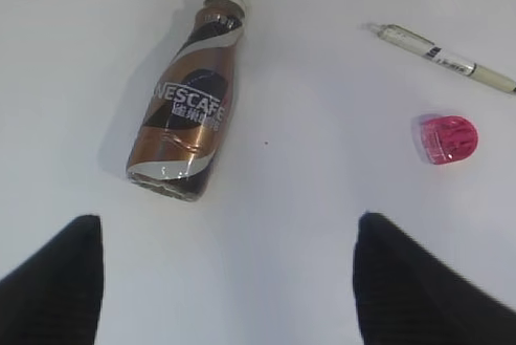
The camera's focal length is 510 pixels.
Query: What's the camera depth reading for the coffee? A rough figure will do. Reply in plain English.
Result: Its depth is about 35 cm.
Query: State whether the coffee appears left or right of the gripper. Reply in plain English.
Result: Left.
